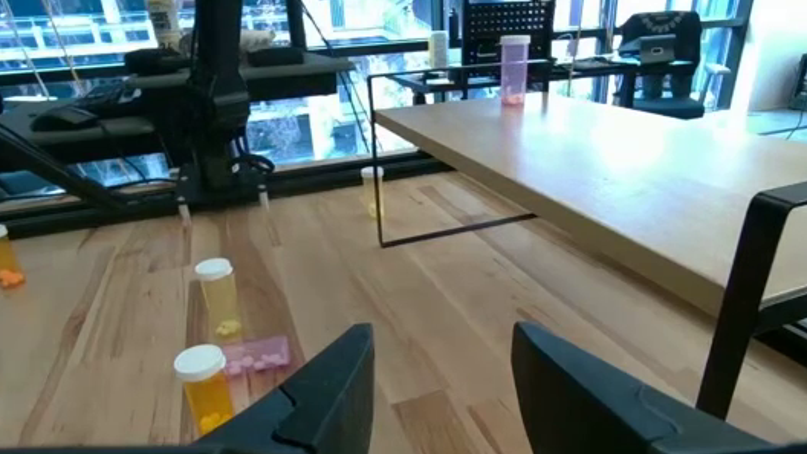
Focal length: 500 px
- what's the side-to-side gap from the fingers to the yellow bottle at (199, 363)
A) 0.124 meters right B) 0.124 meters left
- B
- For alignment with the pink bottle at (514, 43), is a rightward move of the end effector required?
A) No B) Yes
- B
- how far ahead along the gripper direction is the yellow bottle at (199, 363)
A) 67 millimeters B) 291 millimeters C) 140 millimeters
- C
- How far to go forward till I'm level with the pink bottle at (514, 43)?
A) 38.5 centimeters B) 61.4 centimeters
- A
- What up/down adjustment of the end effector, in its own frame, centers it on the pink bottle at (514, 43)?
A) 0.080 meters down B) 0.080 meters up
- B
